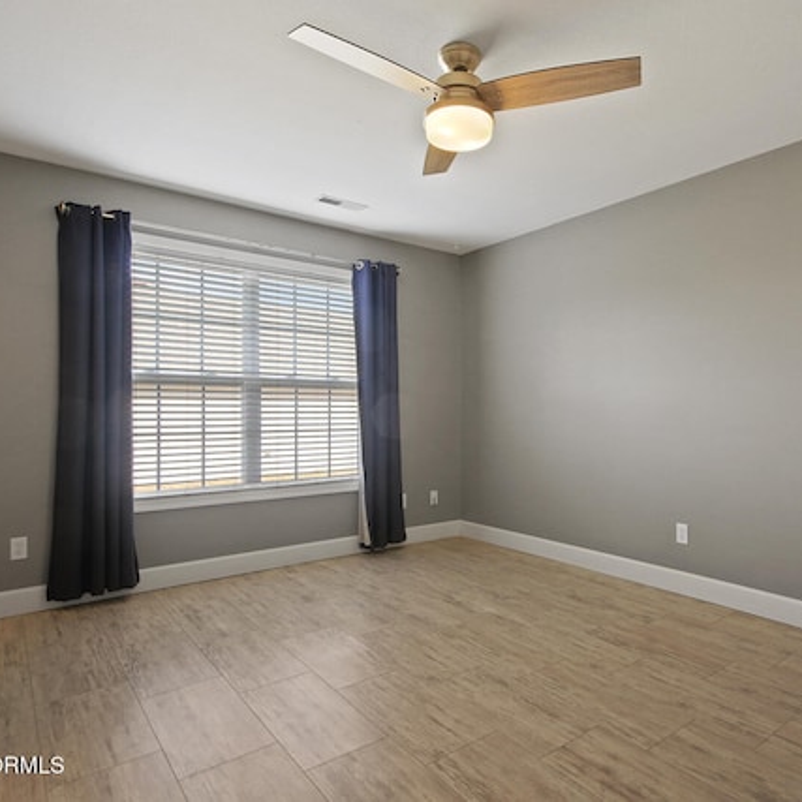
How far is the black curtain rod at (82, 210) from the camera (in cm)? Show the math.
Opposite edges: (55, 210), (117, 217)
True span ≈ 37.0 cm
Span in pixels = √((117 − 55)² + (217 − 210)²) = 62 px
Focal length ≈ 550 px
Depth = focal length × true span / span in pixels = 550 × 37.0 / 62 = 328.2 cm
